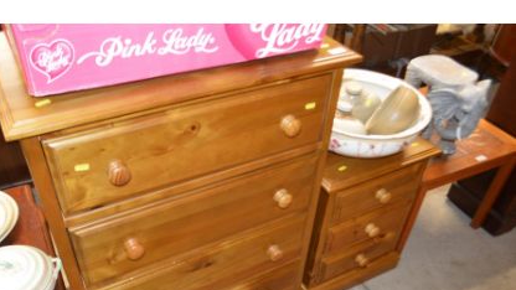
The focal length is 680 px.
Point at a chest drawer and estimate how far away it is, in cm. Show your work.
Pixel: (185, 143)
Endpoints: (53, 180), (324, 103)
Apparent span = √((324 - 53)² + (180 - 103)²) = 282 px
True span ≈ 64.8 cm
Depth = focal length · true span / apparent span = 680 · 64.8 / 282 = 156.3 cm
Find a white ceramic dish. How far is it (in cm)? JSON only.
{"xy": [5, 285], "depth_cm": 163.5}
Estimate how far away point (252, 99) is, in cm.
159.7
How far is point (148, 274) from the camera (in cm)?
179.0
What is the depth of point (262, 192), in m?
1.82
